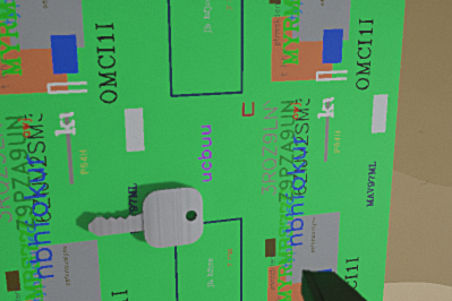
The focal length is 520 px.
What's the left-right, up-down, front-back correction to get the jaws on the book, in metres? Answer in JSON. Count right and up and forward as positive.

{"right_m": -0.021, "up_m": 0.024, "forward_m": 0.063}

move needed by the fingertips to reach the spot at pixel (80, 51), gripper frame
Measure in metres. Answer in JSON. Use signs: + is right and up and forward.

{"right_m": -0.026, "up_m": 0.044, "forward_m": 0.061}

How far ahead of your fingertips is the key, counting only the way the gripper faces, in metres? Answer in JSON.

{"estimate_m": 0.064}

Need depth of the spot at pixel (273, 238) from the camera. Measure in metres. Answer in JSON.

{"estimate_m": 0.195}

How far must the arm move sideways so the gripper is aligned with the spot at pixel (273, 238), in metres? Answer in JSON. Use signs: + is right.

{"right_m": 0.038}

